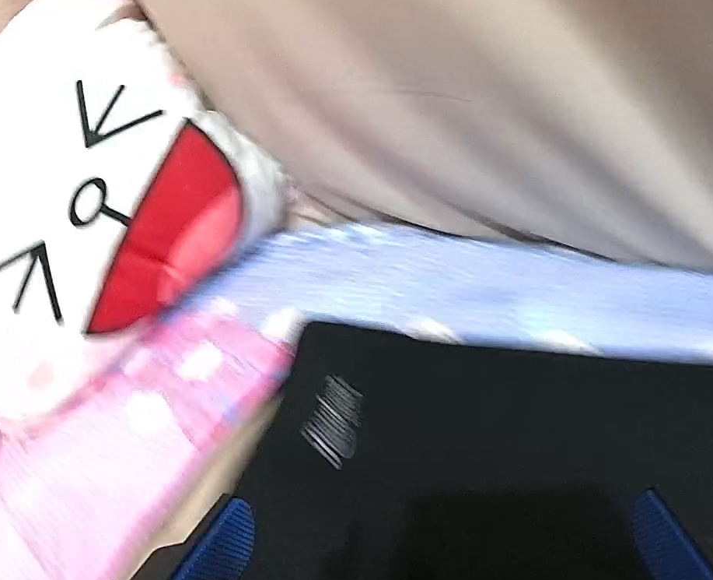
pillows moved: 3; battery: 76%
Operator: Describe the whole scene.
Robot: A white pillow with a cartoon face and a wide red mouth lies at the left on pink and blue patterned fabric. Beige fabric fills the background at the top. A flat black object with a small patch of pale marks covers the lower part, with two blue gripper tips at the bottom edge.
Operator: Please report the distance between the lens and the white cat-face pillow at column 78, row 237.
Robot: 0.326 m
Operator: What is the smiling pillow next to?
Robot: The pillow is next to the draped beige fabric, on the pink and blue patterned fabric.
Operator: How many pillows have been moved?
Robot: 3 pillows
Operator: Compute the depth of the beige fabric wall at column 599, row 43 in camera coordinates.
Robot: 0.194 m
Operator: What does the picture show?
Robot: A blurry close view of a white smiling-face pillow, pink and blue patterned fabric, a beige fabric surface and a flat black object.
